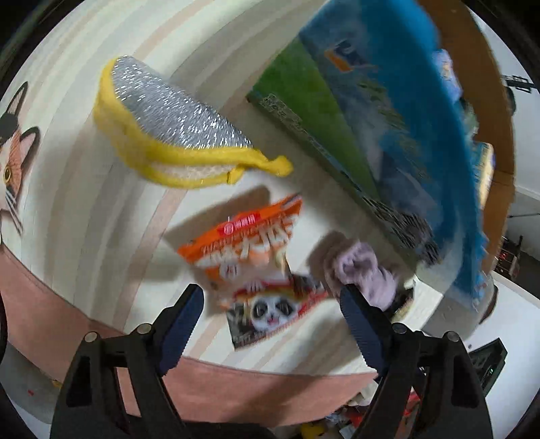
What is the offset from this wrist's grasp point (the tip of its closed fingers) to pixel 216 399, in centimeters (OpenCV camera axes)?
(-6.6, 16.8, 4.2)

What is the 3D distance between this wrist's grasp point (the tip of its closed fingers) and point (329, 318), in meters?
0.092

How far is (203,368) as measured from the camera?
15.4cm

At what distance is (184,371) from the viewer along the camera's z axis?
149 mm

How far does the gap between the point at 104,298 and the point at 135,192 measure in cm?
8.1

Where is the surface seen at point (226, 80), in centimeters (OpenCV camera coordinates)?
(-2.6, -8.3, 9.4)

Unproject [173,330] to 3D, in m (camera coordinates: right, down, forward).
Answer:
(-0.039, 0.041, 0.068)

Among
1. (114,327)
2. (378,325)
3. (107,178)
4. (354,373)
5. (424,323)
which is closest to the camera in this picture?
(378,325)

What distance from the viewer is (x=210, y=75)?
0.296 feet

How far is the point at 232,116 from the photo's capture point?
0.103 meters

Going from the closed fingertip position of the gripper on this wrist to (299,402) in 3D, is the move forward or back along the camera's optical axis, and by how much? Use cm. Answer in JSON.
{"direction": "forward", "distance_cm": 10.8}

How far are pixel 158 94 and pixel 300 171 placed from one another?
10.0 centimetres

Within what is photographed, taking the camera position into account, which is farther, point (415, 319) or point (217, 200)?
point (415, 319)

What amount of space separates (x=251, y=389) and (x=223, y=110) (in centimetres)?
26.8

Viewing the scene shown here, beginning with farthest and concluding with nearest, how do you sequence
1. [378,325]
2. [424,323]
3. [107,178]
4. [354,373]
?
[424,323] → [354,373] → [107,178] → [378,325]

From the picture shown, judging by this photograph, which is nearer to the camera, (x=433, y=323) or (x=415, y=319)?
(x=415, y=319)

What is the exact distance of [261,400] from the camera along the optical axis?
7.92 inches

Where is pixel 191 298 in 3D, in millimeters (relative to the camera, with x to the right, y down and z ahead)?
(-38, 33, 87)

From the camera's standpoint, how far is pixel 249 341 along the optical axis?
133mm

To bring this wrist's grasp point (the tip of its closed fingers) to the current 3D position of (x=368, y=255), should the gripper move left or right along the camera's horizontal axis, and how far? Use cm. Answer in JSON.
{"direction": "right", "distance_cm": 8.2}

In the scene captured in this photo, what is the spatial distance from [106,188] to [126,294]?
0.071 meters

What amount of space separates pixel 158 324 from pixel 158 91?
0.379 feet

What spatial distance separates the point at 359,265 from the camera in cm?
16.3

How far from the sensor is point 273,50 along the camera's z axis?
9.5 centimetres

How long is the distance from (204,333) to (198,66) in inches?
7.22

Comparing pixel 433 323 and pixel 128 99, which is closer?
pixel 128 99

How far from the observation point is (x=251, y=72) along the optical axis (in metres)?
0.097
